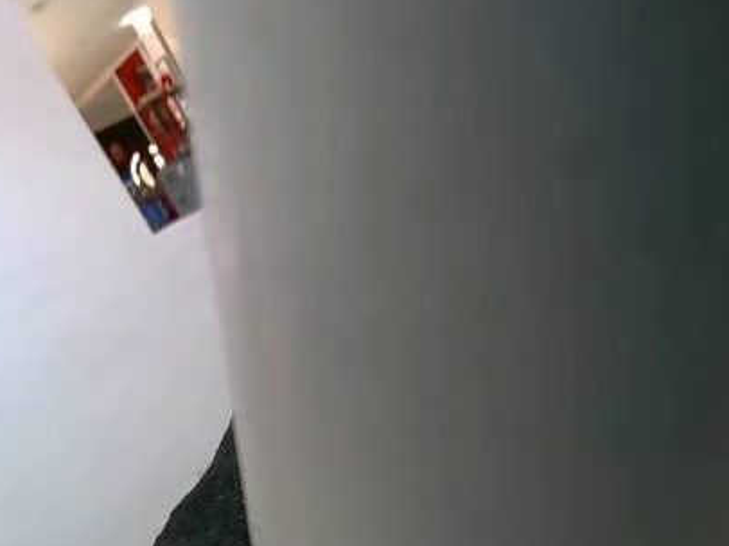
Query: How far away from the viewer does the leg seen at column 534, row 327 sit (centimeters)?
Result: 4.7 centimeters
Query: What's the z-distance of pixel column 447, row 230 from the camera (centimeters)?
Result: 4.7 centimeters
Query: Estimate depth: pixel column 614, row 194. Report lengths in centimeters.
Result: 4.5 centimeters
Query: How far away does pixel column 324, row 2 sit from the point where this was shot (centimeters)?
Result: 4.8 centimeters
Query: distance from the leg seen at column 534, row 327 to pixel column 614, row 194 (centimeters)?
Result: 1.0 centimeters
